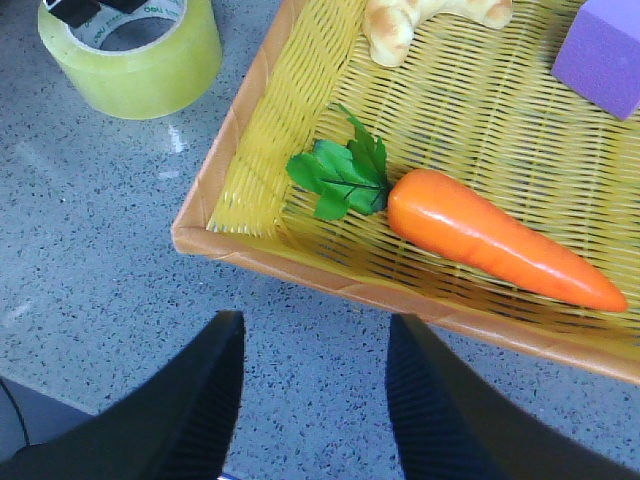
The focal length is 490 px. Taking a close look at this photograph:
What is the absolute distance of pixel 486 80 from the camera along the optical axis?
0.344m

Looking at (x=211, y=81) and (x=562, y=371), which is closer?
(x=562, y=371)

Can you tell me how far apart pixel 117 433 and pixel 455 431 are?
0.046 meters

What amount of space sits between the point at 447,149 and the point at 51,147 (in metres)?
0.263

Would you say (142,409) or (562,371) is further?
(562,371)

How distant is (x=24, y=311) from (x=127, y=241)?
2.70 inches

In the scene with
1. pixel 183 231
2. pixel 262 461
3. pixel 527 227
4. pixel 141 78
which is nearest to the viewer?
pixel 183 231

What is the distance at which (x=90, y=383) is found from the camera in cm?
27.3

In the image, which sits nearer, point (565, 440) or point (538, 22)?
point (565, 440)

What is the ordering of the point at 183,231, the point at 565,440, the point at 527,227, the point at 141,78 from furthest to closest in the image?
1. the point at 141,78
2. the point at 527,227
3. the point at 183,231
4. the point at 565,440

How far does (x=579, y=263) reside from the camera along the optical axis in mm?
268

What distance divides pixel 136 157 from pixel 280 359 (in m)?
0.166

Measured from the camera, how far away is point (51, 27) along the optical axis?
12.39 inches

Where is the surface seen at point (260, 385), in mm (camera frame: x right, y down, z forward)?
(-31, 86, 270)

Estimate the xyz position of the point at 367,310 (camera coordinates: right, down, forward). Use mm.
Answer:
(30, 48, 286)

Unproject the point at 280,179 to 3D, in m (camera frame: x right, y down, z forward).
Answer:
(-0.021, -0.029, 0.289)

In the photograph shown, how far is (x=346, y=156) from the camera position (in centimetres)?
28.1

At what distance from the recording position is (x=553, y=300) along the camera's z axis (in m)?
0.275

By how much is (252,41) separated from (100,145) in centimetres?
13.3

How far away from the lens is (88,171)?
1.069ft

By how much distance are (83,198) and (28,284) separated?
0.201ft

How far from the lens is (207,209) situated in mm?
234

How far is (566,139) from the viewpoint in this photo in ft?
1.070
